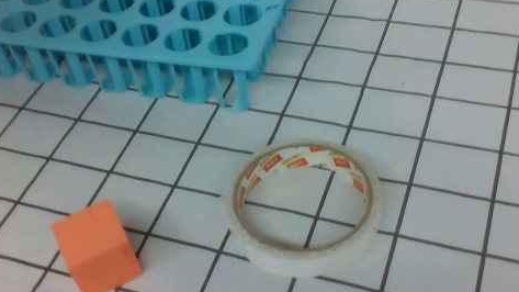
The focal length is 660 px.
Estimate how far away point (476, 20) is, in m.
0.515
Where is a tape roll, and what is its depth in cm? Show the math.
Position in the image: (281, 259)
Edge pixels: (229, 221), (382, 197)
Apparent span = √((382 - 229)² + (221 - 197)²) = 155 px
Physical span ≈ 9.2 cm
Depth = focal length · physical span / apparent span = 660 · 9.2 / 155 = 39.2 cm
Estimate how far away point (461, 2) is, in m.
0.531
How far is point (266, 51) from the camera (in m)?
0.502
